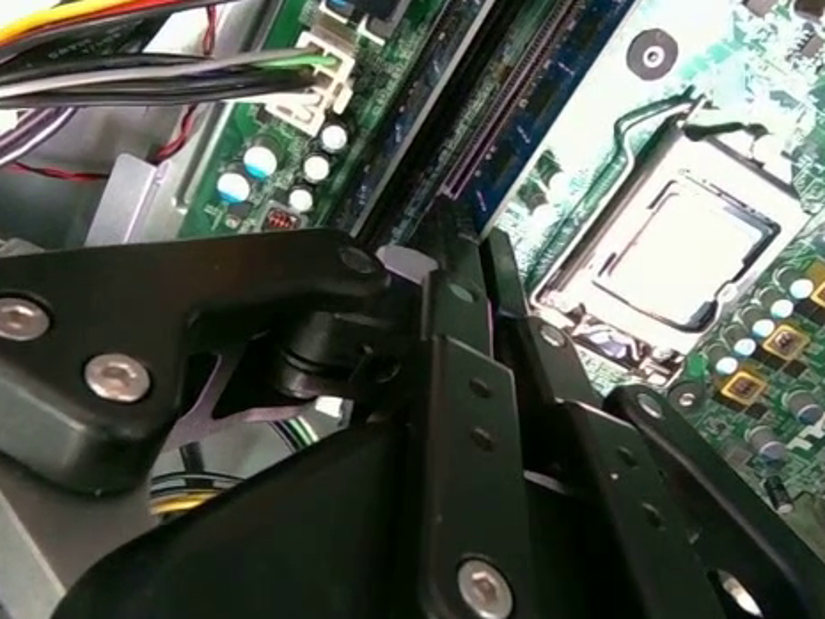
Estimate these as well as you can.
1. If I push the motherboard @ (x=696, y=84) from its right side, will it move toward the centre or away from the centre of the photo?
toward the centre
2. Suppose the left side of the image were blacked out. Would the part of the motherboard @ (x=696, y=84) be hidden?
no
